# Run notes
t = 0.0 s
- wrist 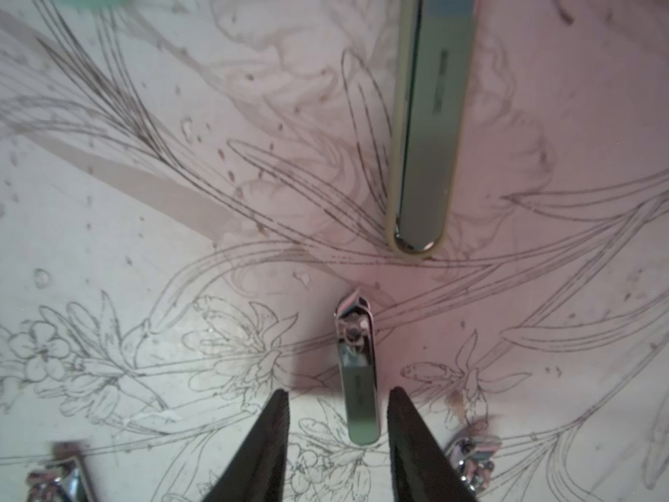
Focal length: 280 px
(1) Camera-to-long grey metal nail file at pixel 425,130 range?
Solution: About 7.5 cm from the camera.
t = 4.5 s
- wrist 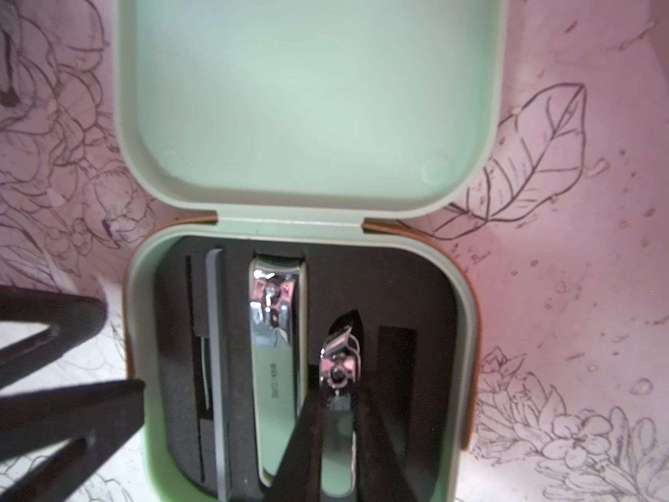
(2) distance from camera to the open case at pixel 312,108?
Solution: 8.3 cm.
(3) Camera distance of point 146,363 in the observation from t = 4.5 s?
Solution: Estimated at 9.6 cm.
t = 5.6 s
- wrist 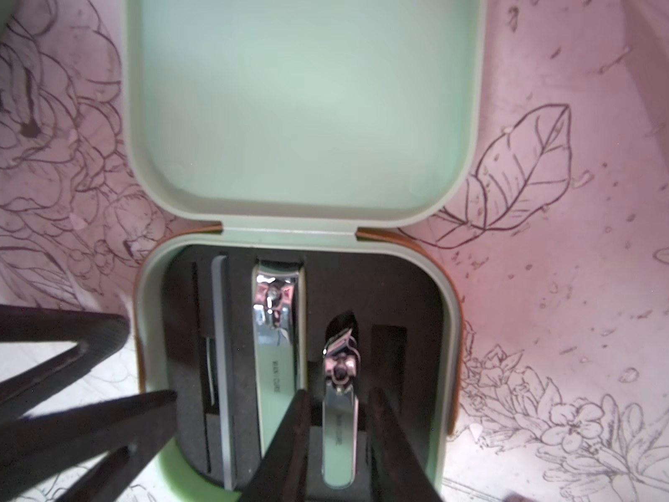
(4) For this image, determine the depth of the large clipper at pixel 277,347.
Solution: Its depth is about 10.0 cm.
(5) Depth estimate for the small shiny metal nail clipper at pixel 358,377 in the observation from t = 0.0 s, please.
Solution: 9.2 cm.
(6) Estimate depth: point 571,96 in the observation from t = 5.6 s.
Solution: 8.7 cm.
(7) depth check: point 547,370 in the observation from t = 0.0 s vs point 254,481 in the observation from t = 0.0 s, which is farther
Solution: My answer is point 547,370 in the observation from t = 0.0 s.
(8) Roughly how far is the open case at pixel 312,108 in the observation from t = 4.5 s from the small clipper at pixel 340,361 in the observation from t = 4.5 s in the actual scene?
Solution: ~7.1 cm
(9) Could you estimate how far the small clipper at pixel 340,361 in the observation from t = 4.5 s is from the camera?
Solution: 8.7 cm from the camera.
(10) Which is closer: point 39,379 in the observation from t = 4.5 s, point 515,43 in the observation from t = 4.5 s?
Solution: Point 515,43 in the observation from t = 4.5 s is the nearer one.
